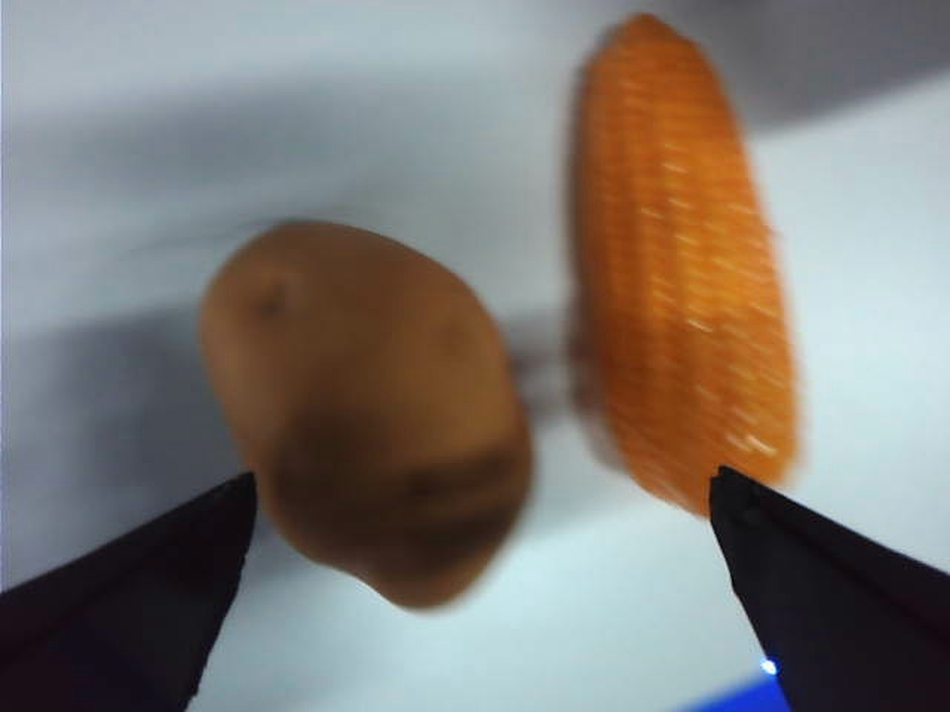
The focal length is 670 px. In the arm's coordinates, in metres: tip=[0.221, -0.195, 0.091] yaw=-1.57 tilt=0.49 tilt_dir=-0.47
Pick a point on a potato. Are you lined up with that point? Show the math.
Potato: pixel (373, 408)
Spot straight below the gripper: (464, 481)
Error right in the image ≈ -0.021 m
Error up in the image ≈ 0.017 m
Image right, in the arm's axes = (cos(yaw), sin(yaw)) = (cos(-1.57), sin(-1.57)) = (0.001, -1.000)
Image up, in the arm's axes = (-sin(yaw), cos(yaw)) = (1.000, 0.001)
Move = error right × image right + error up × image up = -0.021 × (0.001, -1.000) + 0.017 × (1.000, 0.001) = (0.017, 0.021) m
Goal = tip + move = (0.221, -0.195) + (0.017, 0.021) = (0.238, -0.174) m
Length of the move = √(0.017² + 0.021²) = 0.027 m
Lined up (within 0.02 m)? 0.027 ≥ 0.02, so no
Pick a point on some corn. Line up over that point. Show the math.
Corn: pixel (685, 297)
Spot straight below the gripper: (464, 481)
Error right in the image ≈ 0.062 m
Error up in the image ≈ 0.045 m
Image right, in the arm's axes = (cos(yaw), sin(yaw)) = (cos(-1.57), sin(-1.57)) = (0.001, -1.000)
Image up, in the arm's axes = (-sin(yaw), cos(yaw)) = (1.000, 0.001)
Move = error right × image right + error up × image up = 0.062 × (0.001, -1.000) + 0.045 × (1.000, 0.001) = (0.045, -0.062) m
Goal = tip + move = (0.221, -0.195) + (0.045, -0.062) = (0.266, -0.257) m
Length of the move = √(0.045² + (-0.062)²) = 0.077 m
Lined up to begin with (within 0.02 m)? 0.077 ≥ 0.02, so no
